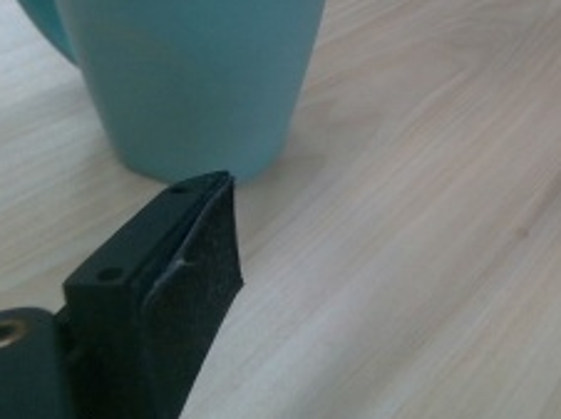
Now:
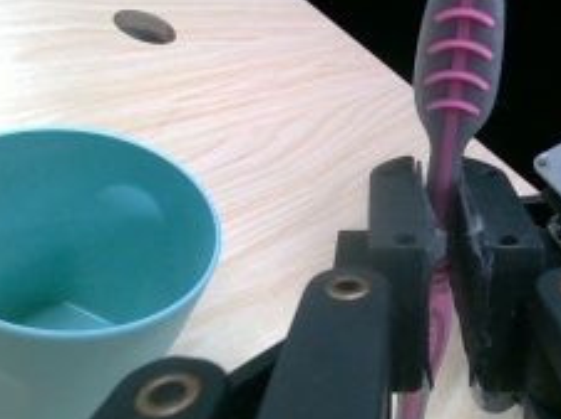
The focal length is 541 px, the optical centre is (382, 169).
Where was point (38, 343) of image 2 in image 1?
out of view
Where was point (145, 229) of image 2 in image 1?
out of view
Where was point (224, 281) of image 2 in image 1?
[352, 51]
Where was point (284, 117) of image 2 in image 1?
out of view
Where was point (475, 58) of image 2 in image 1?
moved
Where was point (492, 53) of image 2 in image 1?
moved
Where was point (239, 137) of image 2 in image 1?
out of view
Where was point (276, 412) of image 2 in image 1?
on the gripper
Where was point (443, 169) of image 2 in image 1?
moved
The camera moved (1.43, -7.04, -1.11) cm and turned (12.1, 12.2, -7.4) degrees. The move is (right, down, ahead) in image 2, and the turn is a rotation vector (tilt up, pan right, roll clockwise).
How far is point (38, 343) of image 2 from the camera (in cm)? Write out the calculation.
In image 1: out of view, so can't triangulate
Depth by eye ≈ 13.9 cm
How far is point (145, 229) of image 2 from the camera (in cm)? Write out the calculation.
In image 1: out of view, so can't triangulate
Depth by eye ≈ 21.9 cm
